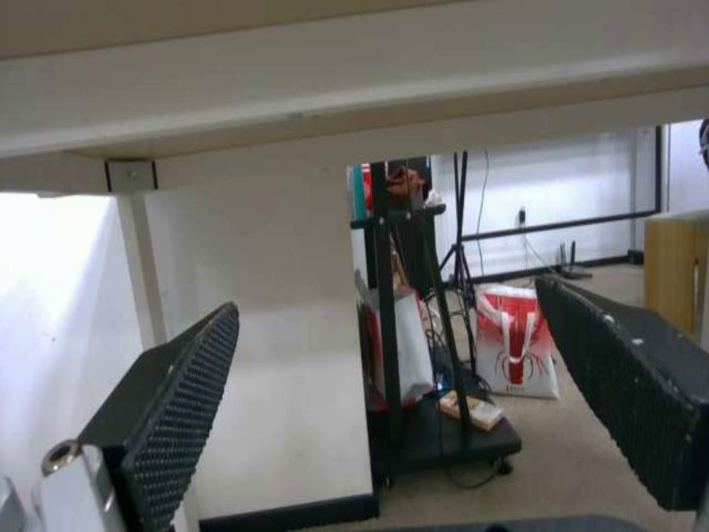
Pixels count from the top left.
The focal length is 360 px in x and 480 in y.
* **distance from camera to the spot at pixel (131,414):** 0.078 m
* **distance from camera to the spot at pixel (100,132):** 0.263 m
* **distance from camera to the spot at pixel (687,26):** 0.260 m
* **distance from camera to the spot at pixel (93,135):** 0.263 m
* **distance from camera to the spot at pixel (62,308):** 0.839 m
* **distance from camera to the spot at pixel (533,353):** 1.307 m
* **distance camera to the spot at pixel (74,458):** 0.066 m
